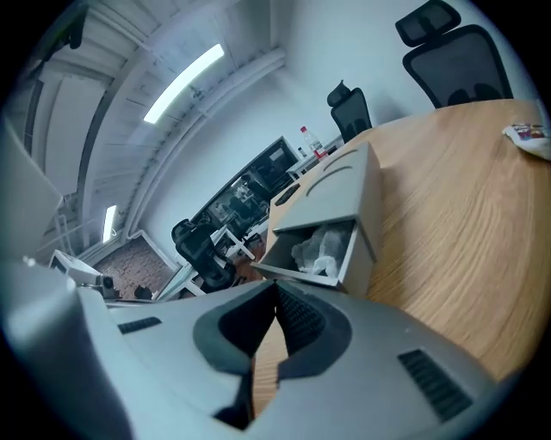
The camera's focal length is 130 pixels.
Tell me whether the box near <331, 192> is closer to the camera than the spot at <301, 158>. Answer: yes
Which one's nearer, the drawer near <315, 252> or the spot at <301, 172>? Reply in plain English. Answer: Of the drawer near <315, 252> and the spot at <301, 172>, the shallower in depth is the drawer near <315, 252>.
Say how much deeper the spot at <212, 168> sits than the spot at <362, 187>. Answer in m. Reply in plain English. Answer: Depth-wise, the spot at <212, 168> exceeds the spot at <362, 187> by 2.47 m.
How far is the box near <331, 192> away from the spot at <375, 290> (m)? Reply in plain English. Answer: The distance separating the box near <331, 192> and the spot at <375, 290> is roughly 0.12 m.
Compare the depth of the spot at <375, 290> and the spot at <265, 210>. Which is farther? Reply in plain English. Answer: Measured from the camera, the farther of the spot at <375, 290> and the spot at <265, 210> is the spot at <265, 210>.
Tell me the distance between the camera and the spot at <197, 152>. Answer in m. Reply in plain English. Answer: Relative to the camera, the spot at <197, 152> sits at a depth of 2.44 m.
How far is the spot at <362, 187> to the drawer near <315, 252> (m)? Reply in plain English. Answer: The vector from the spot at <362, 187> to the drawer near <315, 252> has a length of 0.08 m.
